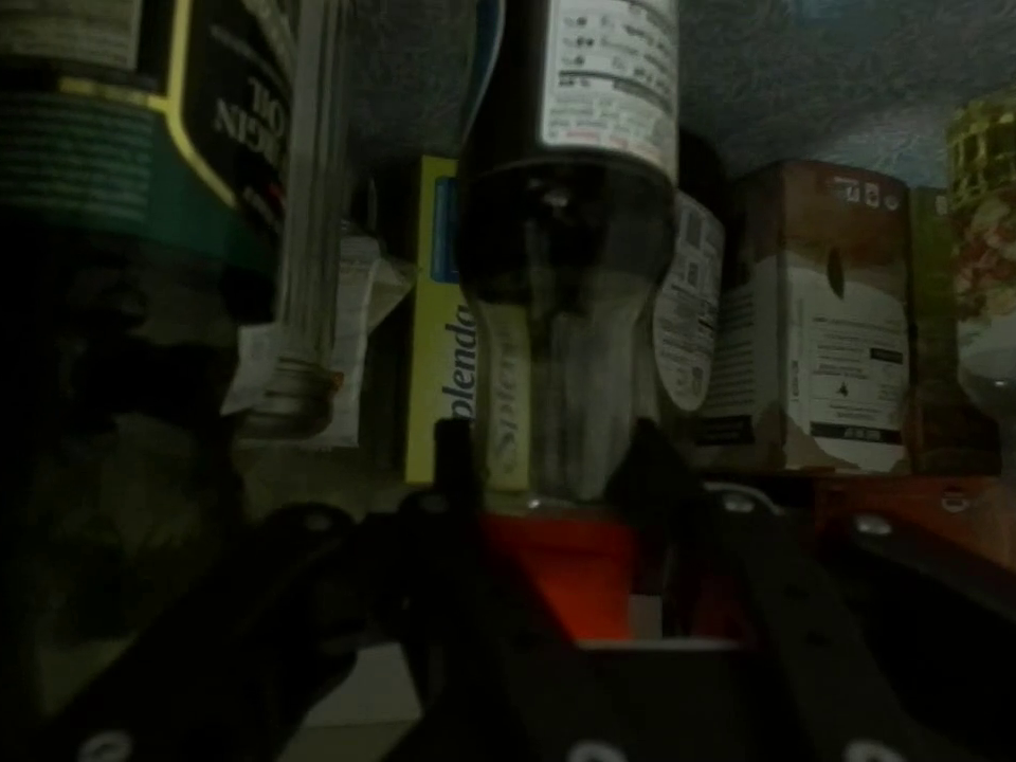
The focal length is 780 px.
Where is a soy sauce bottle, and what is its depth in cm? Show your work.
Position in the image: (567, 170)
Opposite edges: (458, 255), (670, 258)
Size in pixels = sqrt((670 - 458)**2 + (258 - 255)**2) = 212 px
Real size ~ 4.0 cm
Depth = focal length * real size / size in pixels = 780 * 4.0 / 212 = 14.7 cm
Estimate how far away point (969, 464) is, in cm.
33.9
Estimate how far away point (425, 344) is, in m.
0.329
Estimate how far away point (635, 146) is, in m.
0.139
